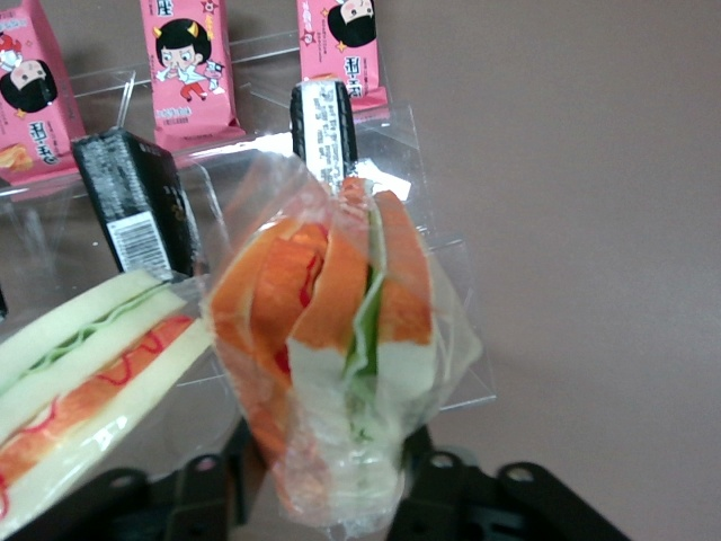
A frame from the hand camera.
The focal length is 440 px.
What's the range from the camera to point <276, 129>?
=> About 0.330 m from the camera.
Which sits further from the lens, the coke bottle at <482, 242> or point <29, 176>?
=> I can't see the coke bottle here.
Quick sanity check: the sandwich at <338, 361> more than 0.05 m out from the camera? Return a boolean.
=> True
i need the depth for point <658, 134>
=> 0.343 m or so.
